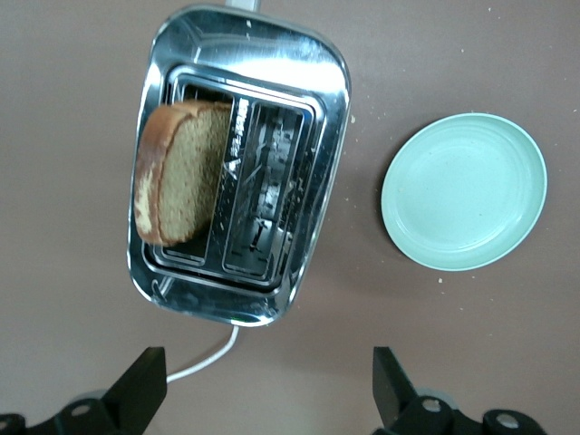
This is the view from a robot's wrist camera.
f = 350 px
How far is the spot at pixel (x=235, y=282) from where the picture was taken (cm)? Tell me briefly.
Somewhere near 30.1 centimeters.
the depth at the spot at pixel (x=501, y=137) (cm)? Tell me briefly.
41.5 centimeters, roughly.
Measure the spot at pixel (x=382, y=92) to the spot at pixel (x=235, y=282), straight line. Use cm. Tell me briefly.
About 28.4 centimeters apart.
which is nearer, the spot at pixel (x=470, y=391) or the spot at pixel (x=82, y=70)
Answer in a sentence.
The spot at pixel (x=82, y=70) is nearer.
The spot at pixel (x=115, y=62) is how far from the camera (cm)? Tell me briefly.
41.6 centimeters, roughly.
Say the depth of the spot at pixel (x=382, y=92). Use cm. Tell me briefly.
41.8 centimeters, roughly.
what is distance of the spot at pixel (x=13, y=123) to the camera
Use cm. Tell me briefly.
Roughly 44.2 centimeters from the viewpoint.
